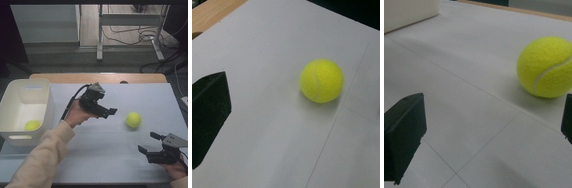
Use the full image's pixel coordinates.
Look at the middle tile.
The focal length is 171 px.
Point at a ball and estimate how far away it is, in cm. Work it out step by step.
Pixel: (321, 81)
Edges: (299, 81), (343, 81)
Size in the image = 343 - 299 = 44 px
Physical size: about 6.3 cm
Distance = focal length * physical size / size in the image = 171 * 6.3 / 44 = 24.5 cm
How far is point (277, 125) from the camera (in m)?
0.250
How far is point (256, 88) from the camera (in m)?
0.281
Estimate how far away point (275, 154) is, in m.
0.228
